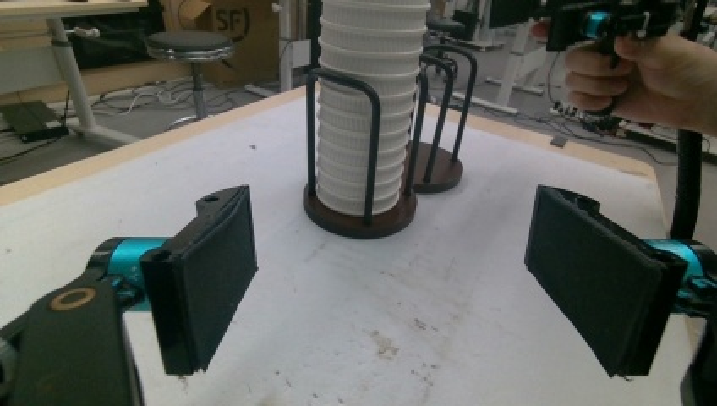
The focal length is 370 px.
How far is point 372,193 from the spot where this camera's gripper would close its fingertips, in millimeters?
181

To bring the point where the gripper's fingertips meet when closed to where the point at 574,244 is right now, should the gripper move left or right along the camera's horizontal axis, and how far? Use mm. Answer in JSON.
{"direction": "right", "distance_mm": 40}

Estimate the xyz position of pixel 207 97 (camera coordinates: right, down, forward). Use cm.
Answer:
(-96.7, -67.3, 233.3)

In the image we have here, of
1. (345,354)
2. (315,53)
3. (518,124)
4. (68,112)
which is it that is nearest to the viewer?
(345,354)

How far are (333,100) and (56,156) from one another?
1873mm

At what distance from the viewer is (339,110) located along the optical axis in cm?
27.4

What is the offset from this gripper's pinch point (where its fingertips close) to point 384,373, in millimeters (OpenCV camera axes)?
(6, 92, 101)

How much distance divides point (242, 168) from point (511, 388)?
316 mm

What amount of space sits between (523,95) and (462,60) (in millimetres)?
981

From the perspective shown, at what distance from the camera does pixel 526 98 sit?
9.729 ft

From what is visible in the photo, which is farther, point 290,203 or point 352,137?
point 290,203

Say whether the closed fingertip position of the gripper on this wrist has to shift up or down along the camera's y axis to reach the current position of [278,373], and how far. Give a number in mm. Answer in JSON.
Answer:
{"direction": "down", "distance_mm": 90}

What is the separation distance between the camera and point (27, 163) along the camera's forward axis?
1545 millimetres

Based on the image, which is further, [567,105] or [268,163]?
[567,105]

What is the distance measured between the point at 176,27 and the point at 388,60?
271.2cm

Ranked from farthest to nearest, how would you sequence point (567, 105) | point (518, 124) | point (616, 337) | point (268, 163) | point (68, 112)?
1. point (567, 105)
2. point (518, 124)
3. point (68, 112)
4. point (268, 163)
5. point (616, 337)

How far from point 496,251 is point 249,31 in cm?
256.6

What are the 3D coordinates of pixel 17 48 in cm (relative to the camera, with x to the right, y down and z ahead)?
(-136.6, -61.9, 146.4)

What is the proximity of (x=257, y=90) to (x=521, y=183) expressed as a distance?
2.342 m

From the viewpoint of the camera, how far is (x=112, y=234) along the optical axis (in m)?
0.293

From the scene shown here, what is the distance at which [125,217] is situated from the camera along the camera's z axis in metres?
0.311

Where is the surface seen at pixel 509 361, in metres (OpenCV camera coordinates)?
(0.094, 0.099, 0.228)

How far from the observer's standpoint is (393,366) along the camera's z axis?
0.218m

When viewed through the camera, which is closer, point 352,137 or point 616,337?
point 616,337

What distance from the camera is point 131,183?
0.354 m

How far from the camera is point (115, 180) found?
355 millimetres

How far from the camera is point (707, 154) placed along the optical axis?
220.3cm
